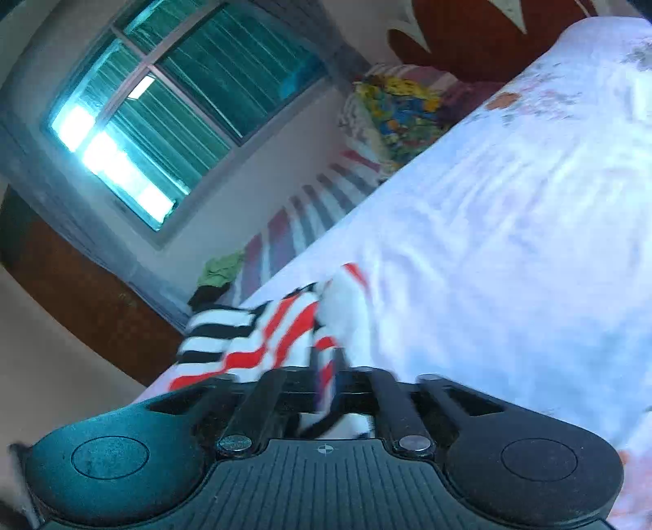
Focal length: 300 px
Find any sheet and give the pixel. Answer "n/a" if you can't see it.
<509, 244>
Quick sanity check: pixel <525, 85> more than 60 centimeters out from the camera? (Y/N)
N
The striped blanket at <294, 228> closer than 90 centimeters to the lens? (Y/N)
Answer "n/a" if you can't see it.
N
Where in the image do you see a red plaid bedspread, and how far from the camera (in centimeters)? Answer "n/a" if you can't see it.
n/a
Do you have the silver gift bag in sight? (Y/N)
N
